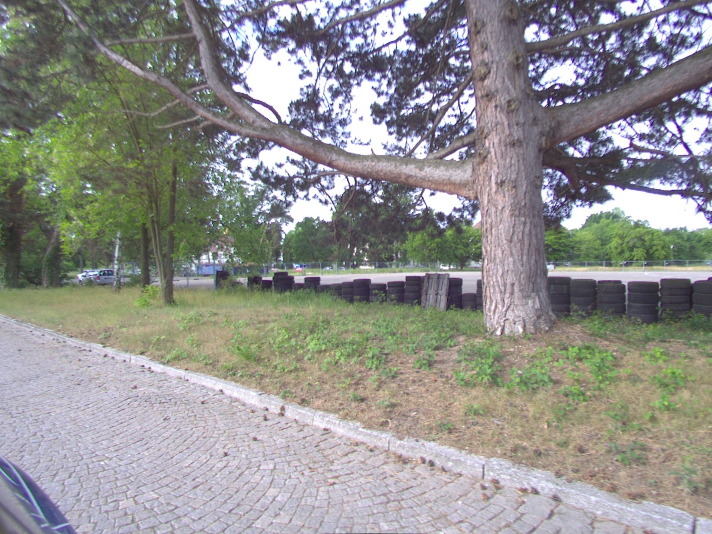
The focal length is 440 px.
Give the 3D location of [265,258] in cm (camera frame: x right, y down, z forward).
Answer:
(-373, -34, 1857)

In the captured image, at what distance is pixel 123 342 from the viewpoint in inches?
337

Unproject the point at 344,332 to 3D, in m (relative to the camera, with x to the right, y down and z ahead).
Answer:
(-0.21, 1.20, 8.34)

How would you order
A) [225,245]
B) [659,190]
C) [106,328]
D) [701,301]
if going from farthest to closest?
[225,245]
[106,328]
[701,301]
[659,190]

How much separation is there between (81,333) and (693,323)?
1237 centimetres

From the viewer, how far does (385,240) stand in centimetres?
1221

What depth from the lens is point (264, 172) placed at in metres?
12.7

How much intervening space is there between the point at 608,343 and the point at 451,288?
8.08 m

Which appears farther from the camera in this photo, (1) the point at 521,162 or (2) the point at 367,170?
(2) the point at 367,170

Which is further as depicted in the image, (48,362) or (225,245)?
(225,245)

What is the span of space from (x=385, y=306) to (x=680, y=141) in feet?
24.9

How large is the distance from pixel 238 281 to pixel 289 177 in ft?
17.6

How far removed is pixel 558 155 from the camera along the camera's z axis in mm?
6909

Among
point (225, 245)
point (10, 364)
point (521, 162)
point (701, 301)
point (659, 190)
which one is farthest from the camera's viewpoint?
point (225, 245)

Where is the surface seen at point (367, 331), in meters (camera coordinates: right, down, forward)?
(0.19, 1.03, 7.32)

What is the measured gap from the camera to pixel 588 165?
24.9ft

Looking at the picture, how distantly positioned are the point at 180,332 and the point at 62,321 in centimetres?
548

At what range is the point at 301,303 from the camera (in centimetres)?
1458

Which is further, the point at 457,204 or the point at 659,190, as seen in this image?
the point at 457,204

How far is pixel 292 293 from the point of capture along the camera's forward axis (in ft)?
55.7

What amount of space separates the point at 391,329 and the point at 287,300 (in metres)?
8.41

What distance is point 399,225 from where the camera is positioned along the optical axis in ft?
43.4

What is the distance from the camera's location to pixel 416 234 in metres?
13.9
